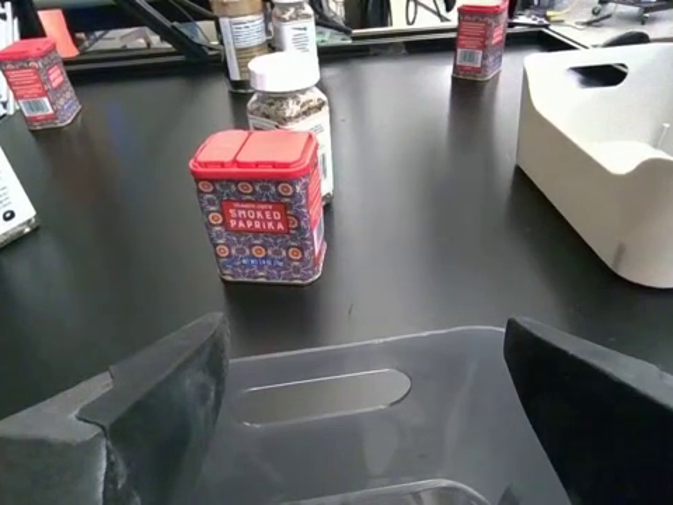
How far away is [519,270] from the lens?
297mm

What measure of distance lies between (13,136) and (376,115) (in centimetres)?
42.3

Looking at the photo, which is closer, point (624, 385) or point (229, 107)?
point (624, 385)

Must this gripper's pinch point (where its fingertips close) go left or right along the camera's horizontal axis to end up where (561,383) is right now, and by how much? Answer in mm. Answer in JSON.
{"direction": "right", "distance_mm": 35}

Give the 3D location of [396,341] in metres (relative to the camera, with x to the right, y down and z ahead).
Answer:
(0.019, 0.028, 0.146)

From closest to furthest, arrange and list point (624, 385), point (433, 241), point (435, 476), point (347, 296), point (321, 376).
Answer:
point (624, 385) < point (321, 376) < point (435, 476) < point (347, 296) < point (433, 241)

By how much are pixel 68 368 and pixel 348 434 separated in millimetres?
176

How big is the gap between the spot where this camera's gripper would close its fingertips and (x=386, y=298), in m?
0.17

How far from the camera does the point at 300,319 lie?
27.2 centimetres

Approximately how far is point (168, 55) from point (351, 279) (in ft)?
1.94

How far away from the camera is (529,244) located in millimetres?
318

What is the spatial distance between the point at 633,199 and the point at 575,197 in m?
0.05

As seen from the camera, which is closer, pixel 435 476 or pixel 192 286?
pixel 435 476

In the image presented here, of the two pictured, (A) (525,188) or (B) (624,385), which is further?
(A) (525,188)

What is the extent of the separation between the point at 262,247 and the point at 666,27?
0.84m

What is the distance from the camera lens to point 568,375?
8.5 centimetres

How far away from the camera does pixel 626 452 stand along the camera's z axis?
0.07 metres

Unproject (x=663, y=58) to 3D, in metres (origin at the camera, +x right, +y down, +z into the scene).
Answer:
(0.255, -0.152, 0.362)

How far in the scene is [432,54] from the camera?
0.69 metres

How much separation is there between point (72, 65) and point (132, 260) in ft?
1.80

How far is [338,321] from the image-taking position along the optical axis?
269 millimetres

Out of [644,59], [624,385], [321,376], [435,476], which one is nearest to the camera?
[624,385]

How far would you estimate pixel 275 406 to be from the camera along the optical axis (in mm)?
227

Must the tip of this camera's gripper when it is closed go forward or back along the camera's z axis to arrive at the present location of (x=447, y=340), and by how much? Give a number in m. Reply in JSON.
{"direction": "forward", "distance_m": 0.039}

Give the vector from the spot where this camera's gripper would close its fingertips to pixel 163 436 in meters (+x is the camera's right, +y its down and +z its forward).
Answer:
(-0.037, 0.011, -0.034)

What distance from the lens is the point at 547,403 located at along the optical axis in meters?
0.09

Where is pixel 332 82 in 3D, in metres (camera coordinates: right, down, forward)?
(-0.005, -0.228, 0.616)
